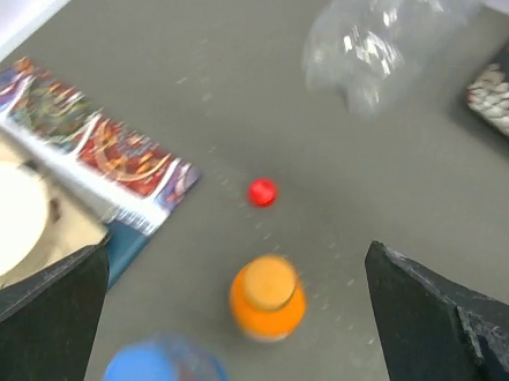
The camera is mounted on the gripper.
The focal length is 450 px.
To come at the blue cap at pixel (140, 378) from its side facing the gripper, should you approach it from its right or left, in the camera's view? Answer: right
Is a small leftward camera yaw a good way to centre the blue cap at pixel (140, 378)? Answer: yes
